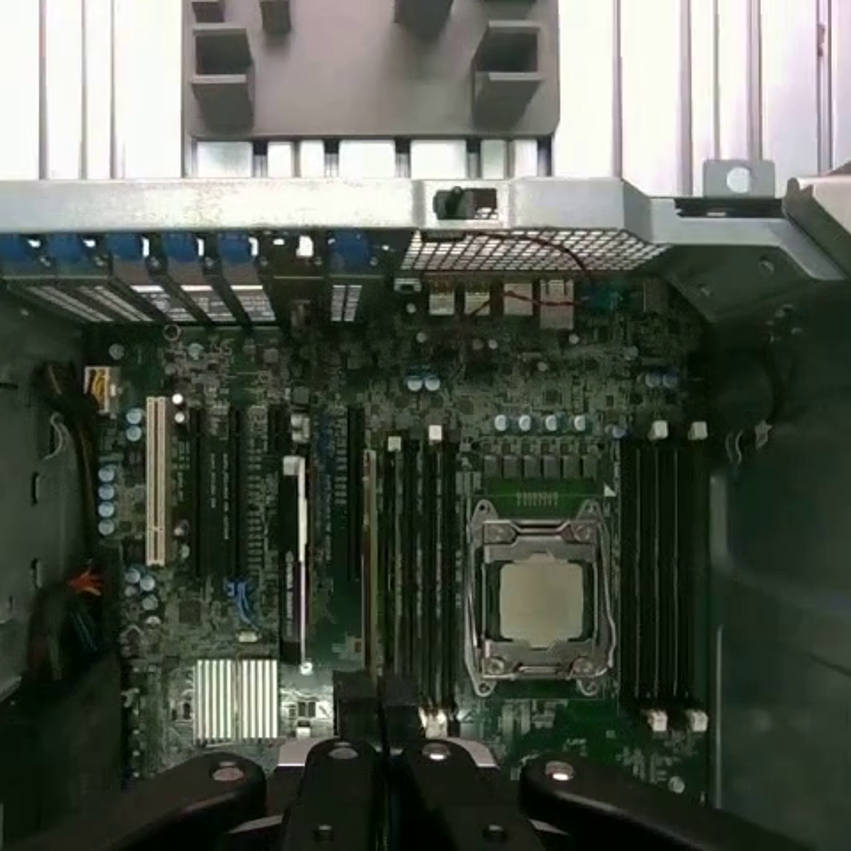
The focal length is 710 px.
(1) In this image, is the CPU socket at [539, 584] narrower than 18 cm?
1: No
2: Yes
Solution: 2
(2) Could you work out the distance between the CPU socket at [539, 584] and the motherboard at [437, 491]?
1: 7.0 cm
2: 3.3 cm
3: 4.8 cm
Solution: 1
